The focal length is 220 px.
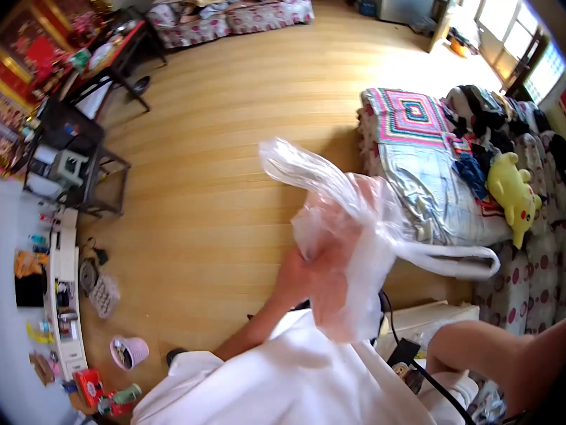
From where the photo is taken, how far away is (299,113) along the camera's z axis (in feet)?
5.678

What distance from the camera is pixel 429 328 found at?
0.736 meters

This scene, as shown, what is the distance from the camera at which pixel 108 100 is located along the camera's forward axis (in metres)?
1.972

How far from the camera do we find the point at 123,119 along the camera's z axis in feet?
6.060

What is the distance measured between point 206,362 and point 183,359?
41 mm

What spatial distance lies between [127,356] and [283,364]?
1.747 meters

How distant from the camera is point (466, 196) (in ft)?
3.007

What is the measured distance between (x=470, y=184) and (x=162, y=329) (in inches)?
94.70

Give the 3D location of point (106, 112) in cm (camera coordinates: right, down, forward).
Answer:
(-221.6, -130.1, 186.7)

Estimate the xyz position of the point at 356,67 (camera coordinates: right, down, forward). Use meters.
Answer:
(0.765, -1.451, 1.744)

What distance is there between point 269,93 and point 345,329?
6.430 feet

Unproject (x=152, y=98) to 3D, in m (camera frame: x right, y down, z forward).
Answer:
(-1.428, -1.287, 1.865)

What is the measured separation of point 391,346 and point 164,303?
1550 millimetres

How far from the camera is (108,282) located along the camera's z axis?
1485 millimetres

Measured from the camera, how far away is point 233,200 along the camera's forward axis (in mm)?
1561

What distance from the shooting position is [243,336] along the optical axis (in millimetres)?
314

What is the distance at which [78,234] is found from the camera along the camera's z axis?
1.669 metres

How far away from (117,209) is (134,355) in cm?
129.9
